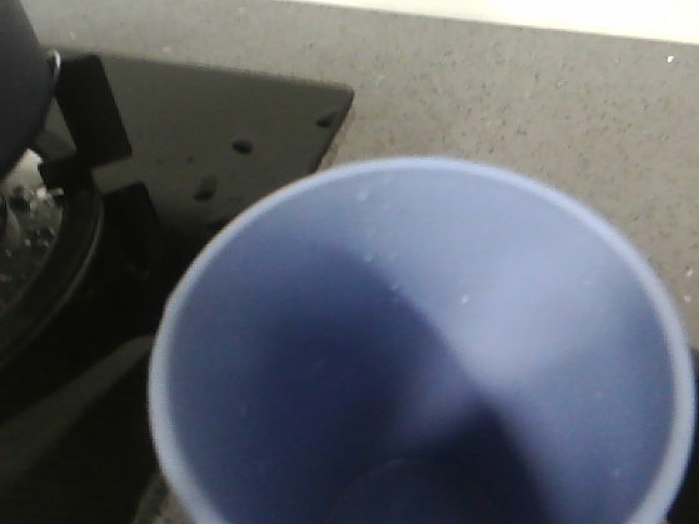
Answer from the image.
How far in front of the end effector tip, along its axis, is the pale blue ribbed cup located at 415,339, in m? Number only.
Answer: 0.019
